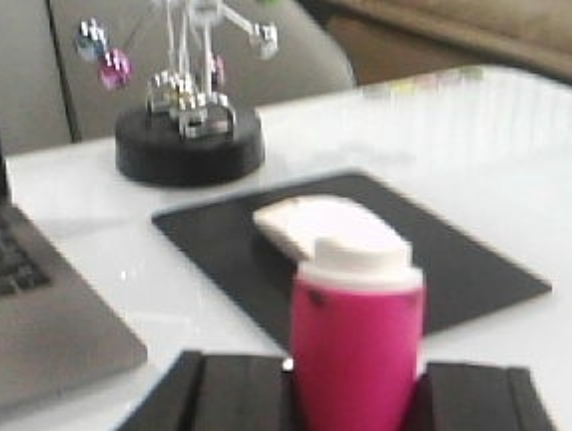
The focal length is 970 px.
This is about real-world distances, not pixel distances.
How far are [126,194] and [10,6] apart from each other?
0.30 metres

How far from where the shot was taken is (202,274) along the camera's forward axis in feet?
1.88

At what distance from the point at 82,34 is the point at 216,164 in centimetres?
12.3

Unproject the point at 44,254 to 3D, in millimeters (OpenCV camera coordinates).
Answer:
(-139, 22, 577)

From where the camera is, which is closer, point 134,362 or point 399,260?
point 399,260

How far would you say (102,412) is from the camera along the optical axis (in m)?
0.45

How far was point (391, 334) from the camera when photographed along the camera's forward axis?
0.10 meters

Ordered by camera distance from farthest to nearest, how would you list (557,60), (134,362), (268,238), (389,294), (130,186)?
1. (557,60)
2. (130,186)
3. (268,238)
4. (134,362)
5. (389,294)

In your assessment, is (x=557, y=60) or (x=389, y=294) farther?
(x=557, y=60)

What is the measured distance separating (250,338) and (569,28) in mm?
1032

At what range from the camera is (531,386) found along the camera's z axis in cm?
10.7

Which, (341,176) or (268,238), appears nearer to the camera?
(268,238)

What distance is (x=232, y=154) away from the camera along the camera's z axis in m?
0.69

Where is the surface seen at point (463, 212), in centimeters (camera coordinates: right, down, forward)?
(11.9, -0.2, 64.9)

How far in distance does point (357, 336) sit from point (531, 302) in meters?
0.46

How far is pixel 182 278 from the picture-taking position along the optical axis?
0.57 meters

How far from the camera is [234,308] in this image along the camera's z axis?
53.9 centimetres

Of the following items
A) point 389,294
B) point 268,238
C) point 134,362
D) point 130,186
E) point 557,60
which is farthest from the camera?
point 557,60

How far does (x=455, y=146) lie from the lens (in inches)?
29.93

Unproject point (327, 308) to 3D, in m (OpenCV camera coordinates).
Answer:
(0.005, 0.010, 0.105)

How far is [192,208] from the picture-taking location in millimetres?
654

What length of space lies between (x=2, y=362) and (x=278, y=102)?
50.6 cm
